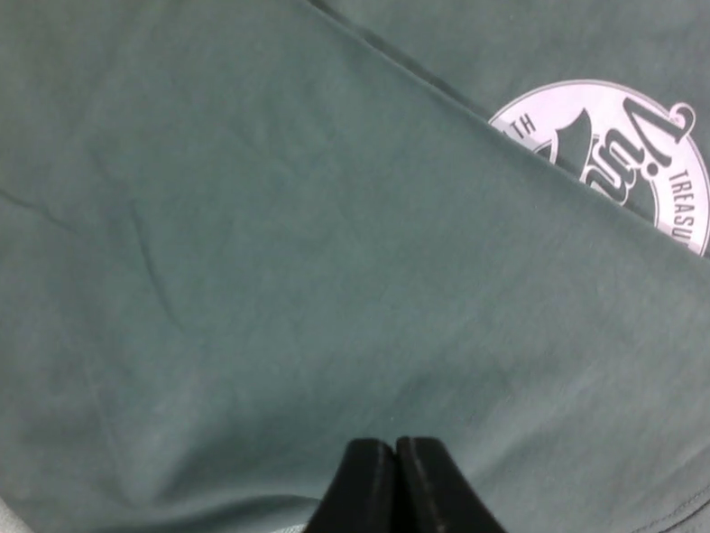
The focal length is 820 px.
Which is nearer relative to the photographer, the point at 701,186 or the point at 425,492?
the point at 425,492

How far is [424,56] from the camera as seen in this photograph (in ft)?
0.843

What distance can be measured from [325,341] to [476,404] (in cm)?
5.3

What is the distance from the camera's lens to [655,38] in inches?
10.12

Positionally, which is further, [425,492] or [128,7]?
[128,7]

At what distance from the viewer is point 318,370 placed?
0.261 metres

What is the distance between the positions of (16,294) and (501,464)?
0.165 meters

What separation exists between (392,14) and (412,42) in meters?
0.011

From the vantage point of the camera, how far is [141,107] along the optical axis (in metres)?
0.261

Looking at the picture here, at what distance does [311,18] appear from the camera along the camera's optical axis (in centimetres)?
25.7

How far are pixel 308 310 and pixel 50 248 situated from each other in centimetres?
8.5

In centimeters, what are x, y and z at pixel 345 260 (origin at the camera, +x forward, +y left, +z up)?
(25.9, 0.3, 0.2)

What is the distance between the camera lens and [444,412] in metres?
0.262

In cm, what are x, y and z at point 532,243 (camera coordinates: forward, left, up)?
(25.8, -5.6, 0.7)

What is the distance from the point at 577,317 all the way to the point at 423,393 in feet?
0.179

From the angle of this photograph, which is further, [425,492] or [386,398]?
[386,398]

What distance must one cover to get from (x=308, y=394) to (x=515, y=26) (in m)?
0.133

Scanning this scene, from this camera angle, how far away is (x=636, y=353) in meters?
0.258

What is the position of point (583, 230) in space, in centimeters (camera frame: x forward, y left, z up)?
(25.8, -7.2, 1.1)

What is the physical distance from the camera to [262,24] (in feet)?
0.848

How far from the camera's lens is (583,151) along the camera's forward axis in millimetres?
258
